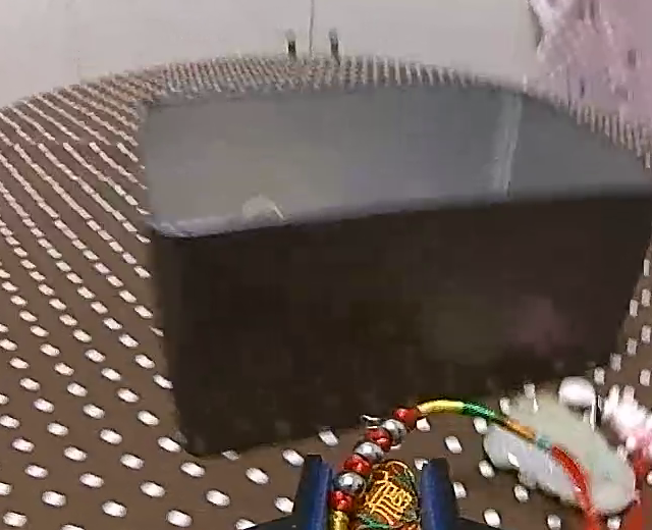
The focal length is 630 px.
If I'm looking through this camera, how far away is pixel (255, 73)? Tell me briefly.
Approximately 0.464 metres.
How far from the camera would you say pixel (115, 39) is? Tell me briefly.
Depth: 0.904 metres.
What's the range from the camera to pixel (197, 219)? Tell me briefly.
0.127 metres from the camera.
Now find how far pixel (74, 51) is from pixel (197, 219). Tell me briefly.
Looks like 0.913 metres.
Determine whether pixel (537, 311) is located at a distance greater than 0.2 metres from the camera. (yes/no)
no
